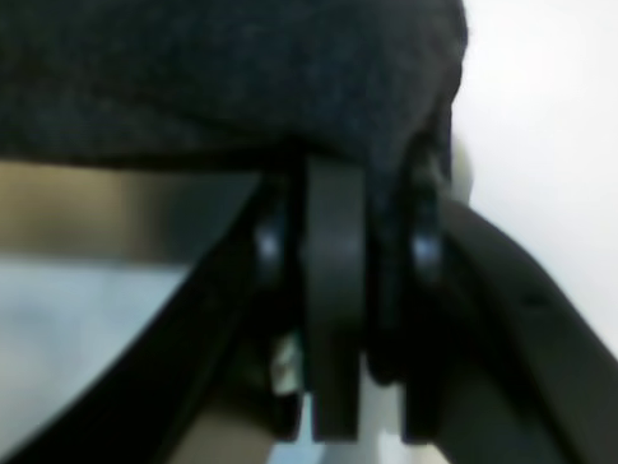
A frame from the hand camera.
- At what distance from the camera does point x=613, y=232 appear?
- roughly 16.0 centimeters
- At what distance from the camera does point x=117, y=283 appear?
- roughly 16.2 centimeters
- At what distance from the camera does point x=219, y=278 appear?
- roughly 8.8 centimeters
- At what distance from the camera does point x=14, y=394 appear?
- roughly 16.8 centimeters
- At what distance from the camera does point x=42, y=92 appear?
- roughly 15.4 centimeters
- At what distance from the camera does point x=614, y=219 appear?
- roughly 16.0 centimeters
